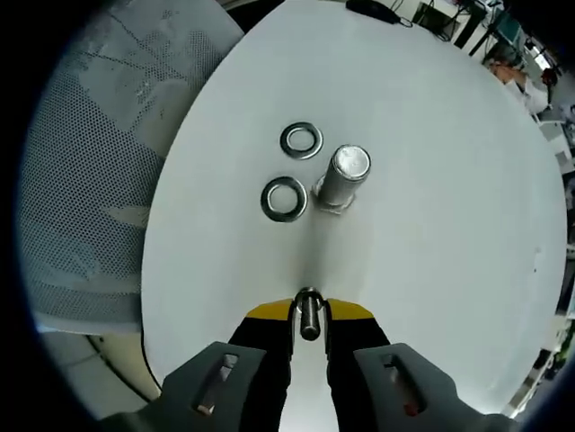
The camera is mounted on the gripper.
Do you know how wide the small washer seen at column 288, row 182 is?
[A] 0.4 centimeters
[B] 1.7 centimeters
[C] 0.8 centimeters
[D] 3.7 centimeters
[D] 3.7 centimeters
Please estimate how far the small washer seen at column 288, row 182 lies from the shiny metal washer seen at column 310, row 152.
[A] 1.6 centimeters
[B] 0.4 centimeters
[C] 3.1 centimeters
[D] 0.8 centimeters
[C] 3.1 centimeters
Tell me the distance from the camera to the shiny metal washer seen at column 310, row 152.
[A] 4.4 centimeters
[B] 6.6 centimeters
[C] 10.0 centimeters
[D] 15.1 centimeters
[D] 15.1 centimeters
